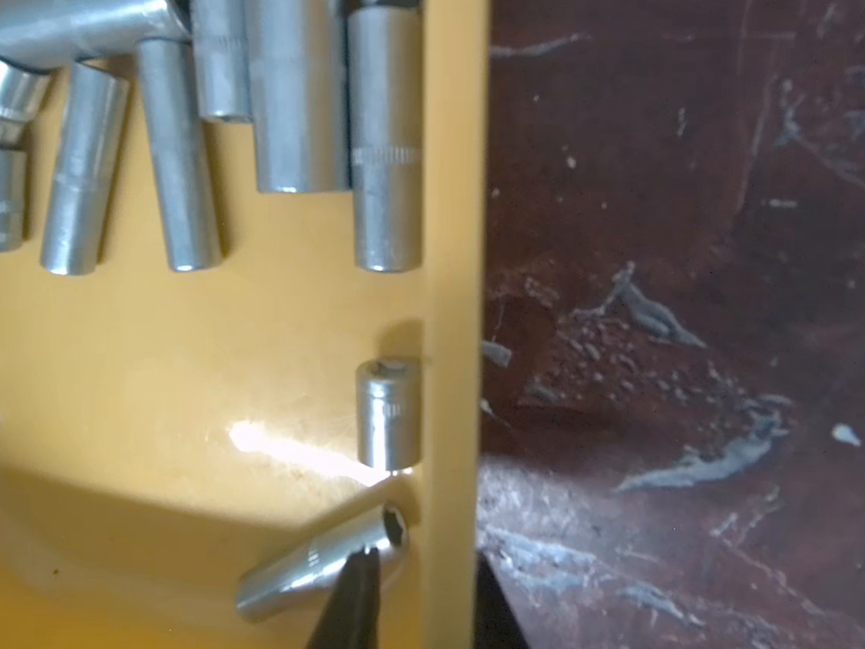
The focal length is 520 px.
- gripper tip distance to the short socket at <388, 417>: 2.9 centimeters.
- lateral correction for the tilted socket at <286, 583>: 3.3 centimeters to the left.
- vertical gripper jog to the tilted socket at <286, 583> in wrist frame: 3.2 centimeters down.
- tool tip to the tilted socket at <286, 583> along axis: 2.1 centimeters.
